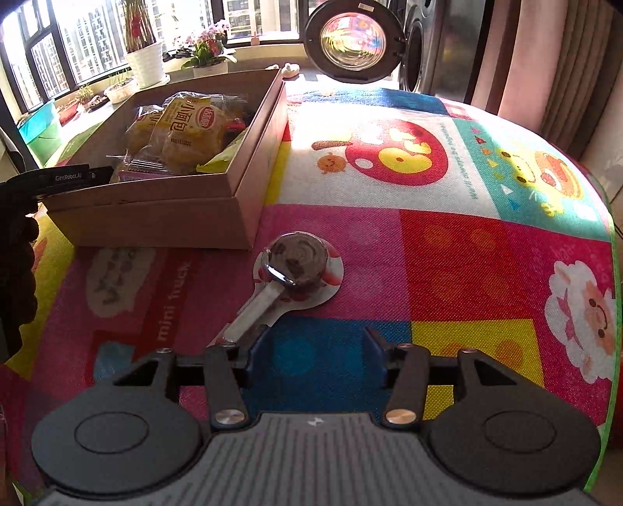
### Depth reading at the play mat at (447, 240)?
approximately 8.3 inches

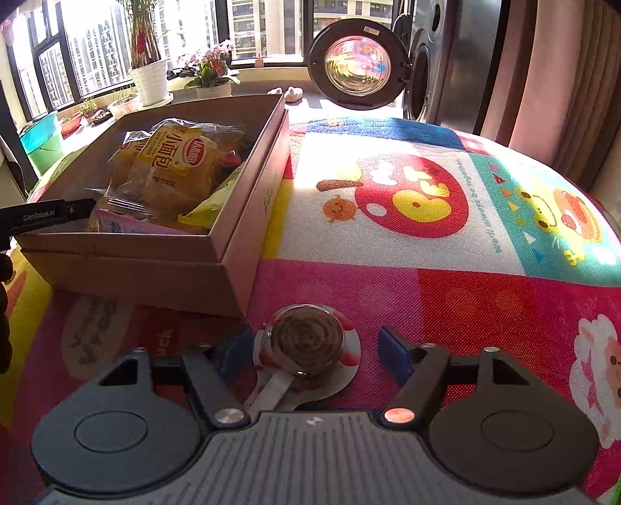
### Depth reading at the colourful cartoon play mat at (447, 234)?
approximately 8.6 inches

